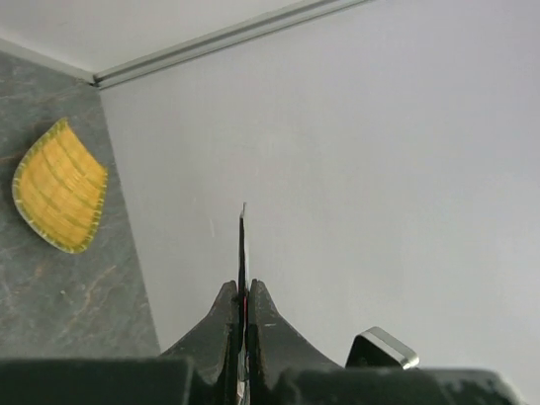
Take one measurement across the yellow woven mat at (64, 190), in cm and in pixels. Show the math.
Physical span: about 16.6 cm
Edges: (28, 151), (97, 226)
Span in the image = sqrt((97 - 28)^2 + (226 - 151)^2) = 102 px
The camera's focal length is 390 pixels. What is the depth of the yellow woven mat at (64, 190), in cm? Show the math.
Distance = focal length * physical span / span in the image = 390 * 16.6 / 102 = 63.5 cm
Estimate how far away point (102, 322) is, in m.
0.701
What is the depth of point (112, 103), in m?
0.848
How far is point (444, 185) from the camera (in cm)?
71.1
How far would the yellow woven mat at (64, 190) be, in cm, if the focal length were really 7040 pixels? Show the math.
Distance = focal length * physical span / span in the image = 7040 * 16.6 / 102 = 1145.7 cm
